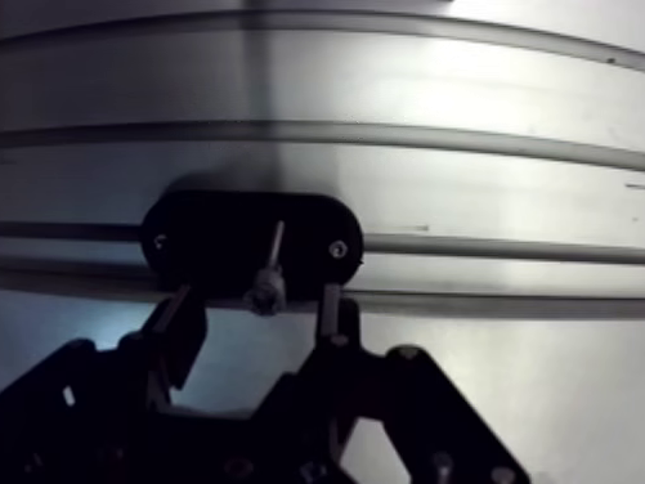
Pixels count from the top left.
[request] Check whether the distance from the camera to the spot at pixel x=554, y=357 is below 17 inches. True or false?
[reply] True
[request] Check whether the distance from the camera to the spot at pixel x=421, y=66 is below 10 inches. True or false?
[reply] True
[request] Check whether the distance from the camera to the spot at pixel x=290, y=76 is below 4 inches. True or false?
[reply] False
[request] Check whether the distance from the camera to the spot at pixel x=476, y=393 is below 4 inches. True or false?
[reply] False
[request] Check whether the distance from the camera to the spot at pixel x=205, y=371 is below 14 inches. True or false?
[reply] True
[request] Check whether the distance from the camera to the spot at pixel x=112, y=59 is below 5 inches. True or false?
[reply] False
